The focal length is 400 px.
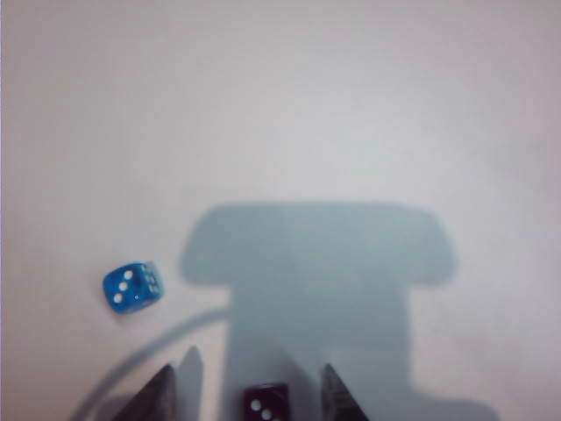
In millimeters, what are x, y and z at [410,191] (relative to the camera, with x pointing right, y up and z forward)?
(41, 6, 130)

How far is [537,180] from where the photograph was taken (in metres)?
0.128

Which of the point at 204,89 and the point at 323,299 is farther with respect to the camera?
the point at 204,89

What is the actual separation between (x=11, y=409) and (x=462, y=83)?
17.8 cm

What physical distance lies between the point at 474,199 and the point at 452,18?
0.069 metres

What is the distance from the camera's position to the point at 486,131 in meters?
0.134

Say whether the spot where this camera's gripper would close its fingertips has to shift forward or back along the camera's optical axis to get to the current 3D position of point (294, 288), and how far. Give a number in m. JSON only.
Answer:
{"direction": "forward", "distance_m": 0.028}

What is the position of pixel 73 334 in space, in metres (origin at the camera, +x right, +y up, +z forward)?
(-0.065, -0.039, 0.123)

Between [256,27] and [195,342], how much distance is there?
0.114 m

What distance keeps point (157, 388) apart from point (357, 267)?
0.066 m

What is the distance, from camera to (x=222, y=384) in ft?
0.383

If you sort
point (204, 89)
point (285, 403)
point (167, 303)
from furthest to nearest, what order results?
point (204, 89) → point (167, 303) → point (285, 403)

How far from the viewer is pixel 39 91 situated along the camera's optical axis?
0.149m

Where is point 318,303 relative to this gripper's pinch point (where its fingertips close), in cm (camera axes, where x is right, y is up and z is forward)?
(1.9, 0.8, 2.6)

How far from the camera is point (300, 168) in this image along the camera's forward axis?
0.440 feet

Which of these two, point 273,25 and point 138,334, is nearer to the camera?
point 138,334

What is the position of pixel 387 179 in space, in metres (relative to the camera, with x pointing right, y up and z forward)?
(0.034, 0.010, 0.131)

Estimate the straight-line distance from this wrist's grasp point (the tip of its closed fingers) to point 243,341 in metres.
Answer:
0.024

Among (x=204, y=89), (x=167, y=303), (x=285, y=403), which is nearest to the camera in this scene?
(x=285, y=403)

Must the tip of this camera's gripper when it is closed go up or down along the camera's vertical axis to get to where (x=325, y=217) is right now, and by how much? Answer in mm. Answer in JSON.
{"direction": "up", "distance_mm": 34}

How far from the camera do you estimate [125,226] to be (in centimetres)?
13.2

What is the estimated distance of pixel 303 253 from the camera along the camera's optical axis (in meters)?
0.126

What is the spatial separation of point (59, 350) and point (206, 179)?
0.227ft

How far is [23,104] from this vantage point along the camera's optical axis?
14.7 cm

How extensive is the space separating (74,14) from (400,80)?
0.128 meters

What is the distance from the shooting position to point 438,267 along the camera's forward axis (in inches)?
4.83

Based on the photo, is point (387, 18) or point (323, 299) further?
point (387, 18)
